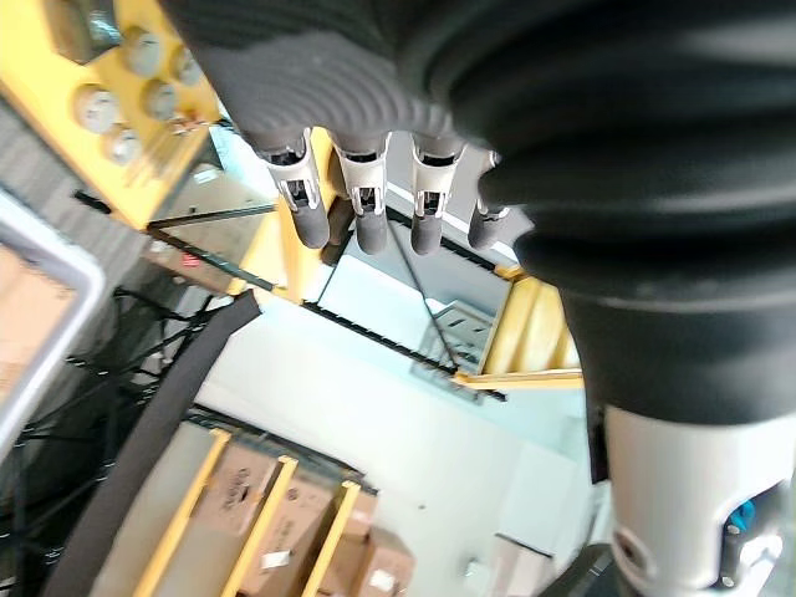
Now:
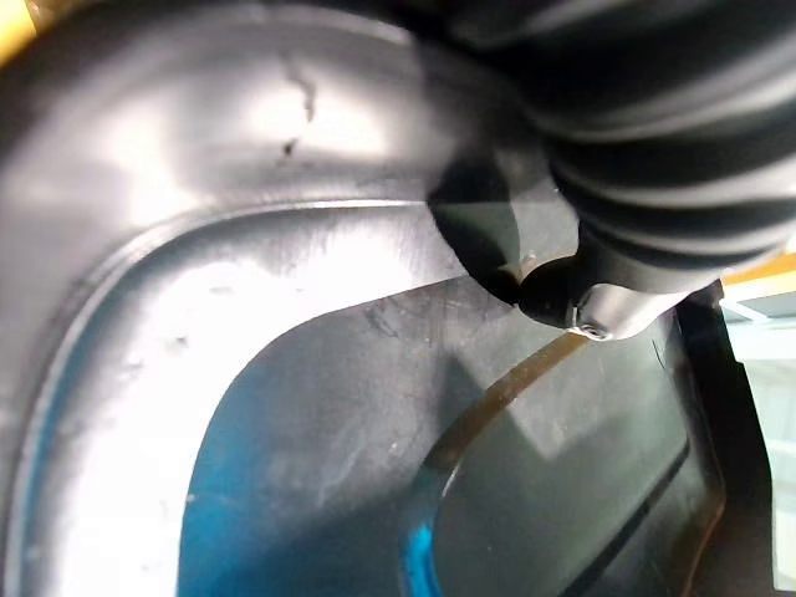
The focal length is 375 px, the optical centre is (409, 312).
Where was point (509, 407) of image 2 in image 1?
out of view
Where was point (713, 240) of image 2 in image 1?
moved
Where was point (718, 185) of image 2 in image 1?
moved
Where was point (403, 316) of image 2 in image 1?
out of view
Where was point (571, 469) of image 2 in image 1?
out of view
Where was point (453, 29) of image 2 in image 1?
moved
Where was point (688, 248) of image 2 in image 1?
moved
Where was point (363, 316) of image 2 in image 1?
out of view
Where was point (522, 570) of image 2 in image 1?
out of view
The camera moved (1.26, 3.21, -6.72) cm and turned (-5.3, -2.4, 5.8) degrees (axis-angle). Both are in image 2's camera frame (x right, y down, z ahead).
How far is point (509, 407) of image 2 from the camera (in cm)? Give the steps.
Same point in image 1: out of view, so can't triangulate
Estimated depth ≈ 12.2 cm
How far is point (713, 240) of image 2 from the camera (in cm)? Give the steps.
Same point in image 1: it moved, so can't triangulate
Estimated depth ≈ 6.5 cm
